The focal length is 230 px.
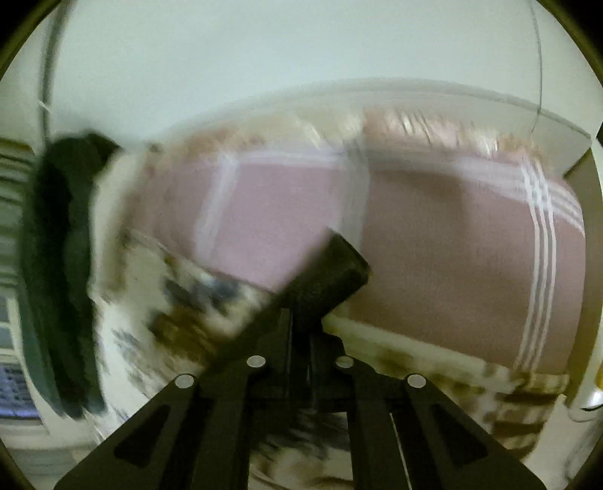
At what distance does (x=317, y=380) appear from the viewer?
0.074 m

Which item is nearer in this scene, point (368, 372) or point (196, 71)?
point (368, 372)

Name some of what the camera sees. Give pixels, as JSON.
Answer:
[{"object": "pink checked blanket", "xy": [433, 264]}]

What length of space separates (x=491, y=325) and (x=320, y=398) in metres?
0.106

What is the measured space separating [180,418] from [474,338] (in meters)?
0.142

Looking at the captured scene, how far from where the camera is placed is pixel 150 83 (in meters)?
0.178

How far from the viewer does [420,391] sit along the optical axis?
2.38 inches

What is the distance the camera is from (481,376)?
0.295ft

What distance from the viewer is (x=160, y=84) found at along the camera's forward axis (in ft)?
0.601

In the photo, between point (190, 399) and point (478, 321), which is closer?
point (190, 399)

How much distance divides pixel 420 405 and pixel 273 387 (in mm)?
50

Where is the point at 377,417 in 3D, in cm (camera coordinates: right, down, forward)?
(2.2, 4.7, 5.2)

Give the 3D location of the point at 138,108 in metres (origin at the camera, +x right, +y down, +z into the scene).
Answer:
(-0.234, -0.212, 0.221)

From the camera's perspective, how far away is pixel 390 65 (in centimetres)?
13.0

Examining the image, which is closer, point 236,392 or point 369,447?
point 369,447

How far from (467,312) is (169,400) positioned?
0.144m

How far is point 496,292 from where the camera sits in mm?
94

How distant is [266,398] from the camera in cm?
6.6
